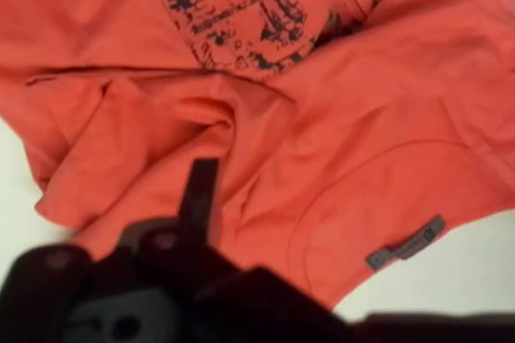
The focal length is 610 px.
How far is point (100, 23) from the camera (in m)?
0.363
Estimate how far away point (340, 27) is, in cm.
39.4
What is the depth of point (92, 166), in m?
0.389
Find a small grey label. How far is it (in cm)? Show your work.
Location: (417, 241)
Edge pixels: (370, 267), (445, 224)
Size in pixels = sqrt((445 - 370)^2 + (267 - 224)^2) = 86 px
Real size: about 6.6 cm
Distance from the camera = focal length * real size / size in pixels = 610 * 6.6 / 86 = 46.8 cm
